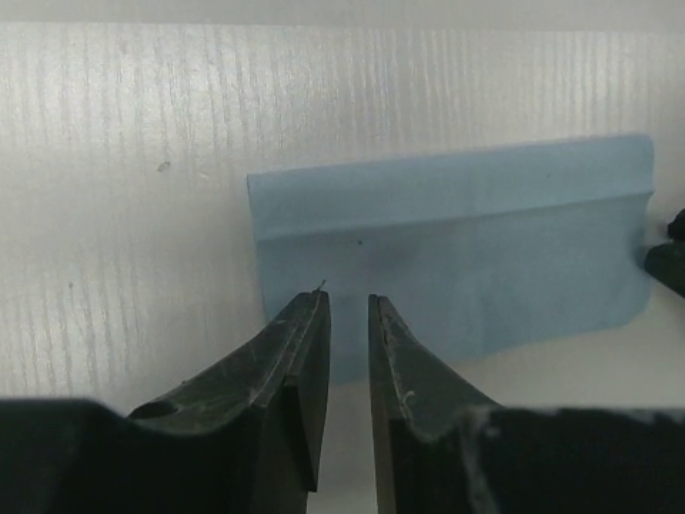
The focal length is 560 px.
is the spot at pixel 76,390 further away than 24 cm from cam
True or false?
False.
is the spot at pixel 660,371 further away than 30 cm from cam
True or false?
False.
is the spot at pixel 441,307 further away than 30 cm from cam
True or false?
False.
is the spot at pixel 273,274 further away than 30 cm from cam
True or false?
False.
is the spot at pixel 592,331 further away than 10 cm from cam
True or false?
True.
is the spot at pixel 331,477 further away than 8.2 cm from cam
True or false?
True.
